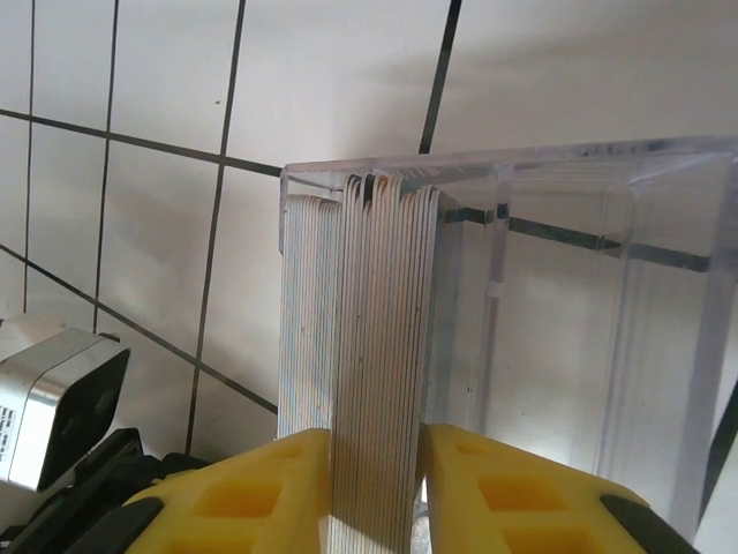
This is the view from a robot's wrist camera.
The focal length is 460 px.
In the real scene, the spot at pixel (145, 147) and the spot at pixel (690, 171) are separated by 236 millimeters, point to point.
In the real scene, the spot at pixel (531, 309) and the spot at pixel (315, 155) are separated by 98 millimeters, point to point.
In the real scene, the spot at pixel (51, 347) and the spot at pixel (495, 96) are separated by 168 millimeters, point to point.
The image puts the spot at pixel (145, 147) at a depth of 236 millimeters.
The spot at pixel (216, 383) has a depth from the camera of 220 millimeters.
